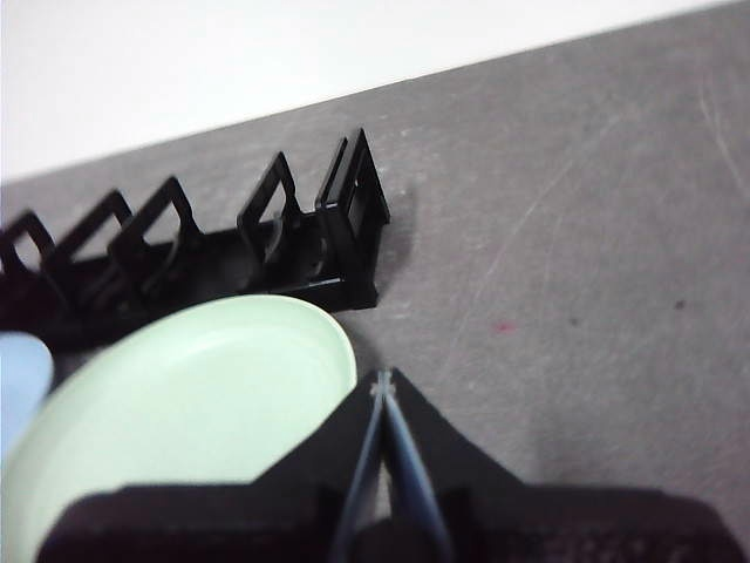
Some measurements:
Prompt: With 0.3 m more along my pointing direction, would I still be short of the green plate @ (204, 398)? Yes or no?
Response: No

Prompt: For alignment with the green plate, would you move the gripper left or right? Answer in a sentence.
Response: It's left for the green plate.

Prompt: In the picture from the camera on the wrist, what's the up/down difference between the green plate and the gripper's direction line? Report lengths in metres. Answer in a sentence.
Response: Jog 0.110 m down.

